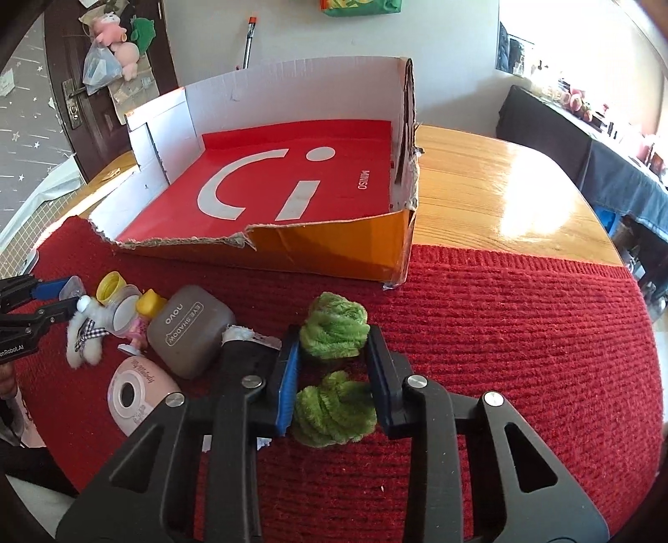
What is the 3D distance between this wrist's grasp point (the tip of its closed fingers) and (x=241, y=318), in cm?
5.5

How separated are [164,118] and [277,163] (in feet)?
0.535

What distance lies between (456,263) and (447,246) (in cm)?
2.0

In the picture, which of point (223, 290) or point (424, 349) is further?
point (223, 290)

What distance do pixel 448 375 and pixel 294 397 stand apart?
0.076 m

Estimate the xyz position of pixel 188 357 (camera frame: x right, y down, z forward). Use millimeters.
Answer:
(-72, 45, 109)

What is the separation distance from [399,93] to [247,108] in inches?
7.19

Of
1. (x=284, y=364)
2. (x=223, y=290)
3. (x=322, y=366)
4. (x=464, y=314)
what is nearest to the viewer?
(x=284, y=364)

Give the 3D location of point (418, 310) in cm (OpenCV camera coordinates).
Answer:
(4.8, 2.4, 13.6)

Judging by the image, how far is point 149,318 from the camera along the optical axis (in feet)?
0.428

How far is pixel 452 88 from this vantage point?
88.9 centimetres

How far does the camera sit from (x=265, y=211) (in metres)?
0.201

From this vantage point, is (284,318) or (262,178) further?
(262,178)

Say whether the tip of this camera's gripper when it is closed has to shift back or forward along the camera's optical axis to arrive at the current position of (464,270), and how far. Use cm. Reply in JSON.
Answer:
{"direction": "forward", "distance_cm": 2.2}

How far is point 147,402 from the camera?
85 mm

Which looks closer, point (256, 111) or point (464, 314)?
point (464, 314)

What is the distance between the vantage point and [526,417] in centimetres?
8.7

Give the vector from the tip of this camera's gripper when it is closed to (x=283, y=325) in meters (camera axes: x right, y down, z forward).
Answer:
(-0.028, -0.005, 0.008)

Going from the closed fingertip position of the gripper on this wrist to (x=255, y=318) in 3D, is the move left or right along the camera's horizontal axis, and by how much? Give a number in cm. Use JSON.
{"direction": "left", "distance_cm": 4.5}

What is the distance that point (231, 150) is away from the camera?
0.983ft

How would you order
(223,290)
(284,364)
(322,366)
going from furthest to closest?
(223,290)
(322,366)
(284,364)

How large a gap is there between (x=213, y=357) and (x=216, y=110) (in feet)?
1.006

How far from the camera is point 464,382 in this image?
0.351 feet

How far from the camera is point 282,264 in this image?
0.143 meters

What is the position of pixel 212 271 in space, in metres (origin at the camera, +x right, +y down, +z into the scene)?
(-0.084, 0.003, 0.166)

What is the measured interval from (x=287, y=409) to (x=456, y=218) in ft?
0.613

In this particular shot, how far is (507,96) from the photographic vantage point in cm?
80.3
